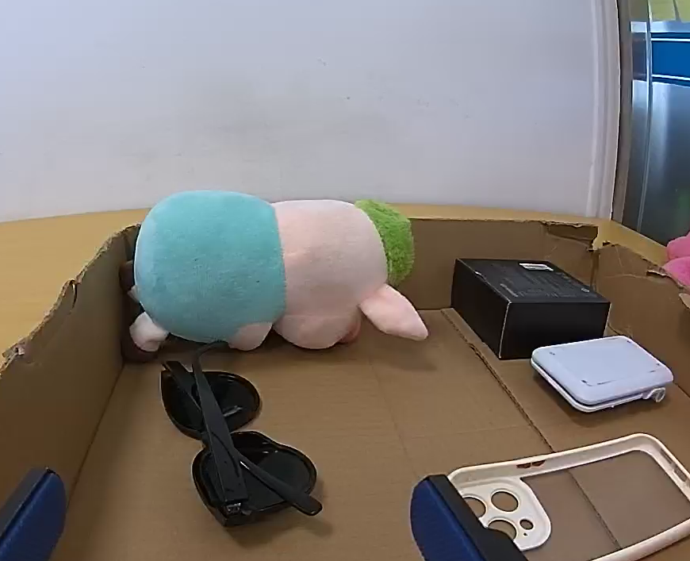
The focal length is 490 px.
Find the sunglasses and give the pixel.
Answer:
[235, 449]

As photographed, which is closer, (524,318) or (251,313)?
(251,313)

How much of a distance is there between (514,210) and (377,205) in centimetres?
69.0

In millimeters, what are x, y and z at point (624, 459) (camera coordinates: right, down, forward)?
(170, 95, 240)

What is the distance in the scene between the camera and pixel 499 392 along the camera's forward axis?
0.995 feet

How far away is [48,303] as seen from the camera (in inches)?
15.69

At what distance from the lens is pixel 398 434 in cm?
25.6

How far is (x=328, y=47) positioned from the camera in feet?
2.584

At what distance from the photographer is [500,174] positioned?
3.036ft

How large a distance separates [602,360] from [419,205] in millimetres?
635

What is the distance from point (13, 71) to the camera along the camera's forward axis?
26.63 inches

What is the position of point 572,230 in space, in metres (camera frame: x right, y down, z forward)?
(0.221, -0.052, 0.436)

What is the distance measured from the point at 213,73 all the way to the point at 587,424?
755 mm

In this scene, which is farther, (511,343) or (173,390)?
(511,343)

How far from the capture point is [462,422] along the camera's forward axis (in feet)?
0.891

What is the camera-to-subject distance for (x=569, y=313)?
33.7 cm

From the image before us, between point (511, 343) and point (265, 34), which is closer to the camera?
point (511, 343)

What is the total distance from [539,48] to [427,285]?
2.371ft
